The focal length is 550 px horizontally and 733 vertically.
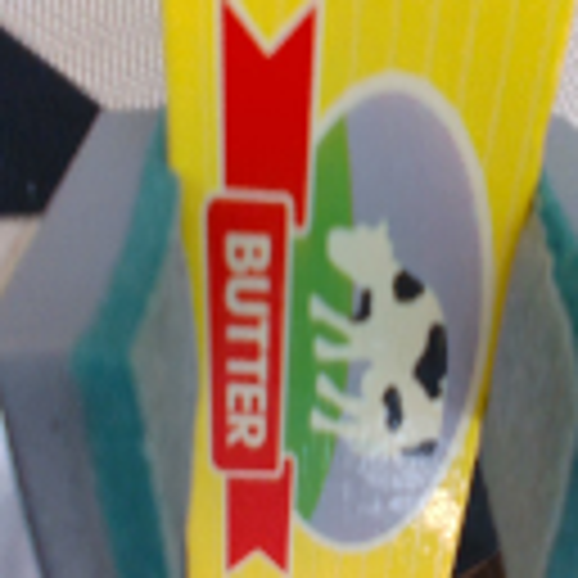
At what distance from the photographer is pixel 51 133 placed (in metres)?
0.179

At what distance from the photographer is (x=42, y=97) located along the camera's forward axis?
0.177 m

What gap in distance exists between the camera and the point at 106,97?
0.181 m

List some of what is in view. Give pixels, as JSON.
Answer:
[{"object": "butter", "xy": [340, 273]}]

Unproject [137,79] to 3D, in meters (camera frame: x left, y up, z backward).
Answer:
(0.049, 0.052, -0.180)

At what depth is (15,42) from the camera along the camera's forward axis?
175 mm

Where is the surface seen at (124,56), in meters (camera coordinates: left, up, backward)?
(0.053, 0.057, -0.178)

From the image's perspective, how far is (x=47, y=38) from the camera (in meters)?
0.176

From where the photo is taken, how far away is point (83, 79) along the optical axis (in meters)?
0.178

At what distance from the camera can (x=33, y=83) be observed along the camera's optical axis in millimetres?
177

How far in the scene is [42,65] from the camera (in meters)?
0.177
